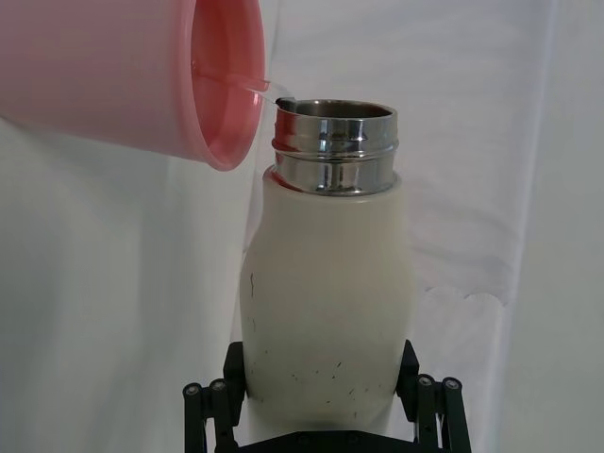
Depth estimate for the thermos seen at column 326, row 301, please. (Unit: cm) roughly 11.9 cm
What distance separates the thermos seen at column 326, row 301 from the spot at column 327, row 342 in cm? roughly 1.6 cm
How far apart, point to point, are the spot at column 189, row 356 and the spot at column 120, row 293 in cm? roughly 13.1 cm
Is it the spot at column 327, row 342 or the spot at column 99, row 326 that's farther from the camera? the spot at column 99, row 326
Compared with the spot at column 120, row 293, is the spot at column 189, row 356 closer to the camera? no
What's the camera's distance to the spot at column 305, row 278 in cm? roughly 11.8 cm
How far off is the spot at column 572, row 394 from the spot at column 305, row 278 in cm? roughly 41.3 cm
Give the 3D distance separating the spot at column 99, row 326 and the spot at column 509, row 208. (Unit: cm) roughly 37.2 cm
